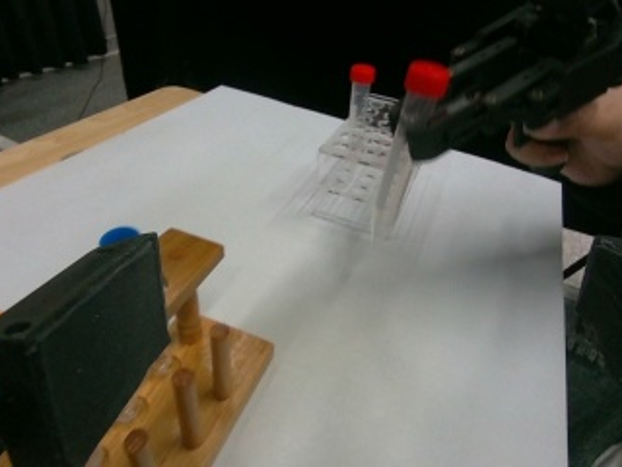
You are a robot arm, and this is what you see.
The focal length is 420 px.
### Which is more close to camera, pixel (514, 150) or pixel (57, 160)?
Going with pixel (514, 150).

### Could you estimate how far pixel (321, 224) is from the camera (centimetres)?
It's about 40.3 cm away.

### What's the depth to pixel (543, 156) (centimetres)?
Its depth is about 27.8 cm.

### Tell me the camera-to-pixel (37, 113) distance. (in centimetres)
189.2 cm, roughly.

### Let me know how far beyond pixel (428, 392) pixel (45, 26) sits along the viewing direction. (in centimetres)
Around 184.5 cm, I think.

